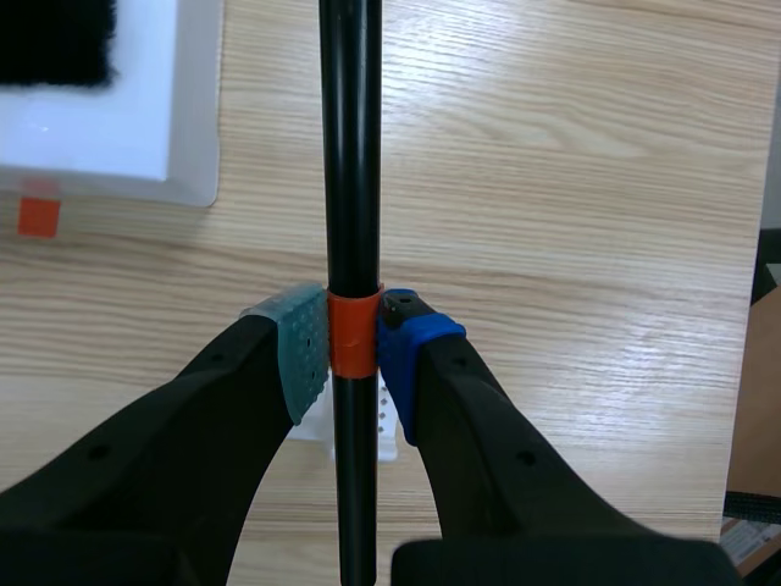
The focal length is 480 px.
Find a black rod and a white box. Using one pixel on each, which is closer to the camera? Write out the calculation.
Black rod: pixel (352, 183), depth ≈ 10.1 cm
White box: pixel (136, 136), depth ≈ 17.8 cm
Compare the depths: 10.1 < 17.8
Closer: black rod
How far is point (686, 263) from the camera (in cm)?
29.9
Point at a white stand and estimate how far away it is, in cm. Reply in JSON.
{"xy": [387, 436], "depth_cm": 25.9}
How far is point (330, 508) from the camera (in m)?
0.282
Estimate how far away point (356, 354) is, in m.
0.116
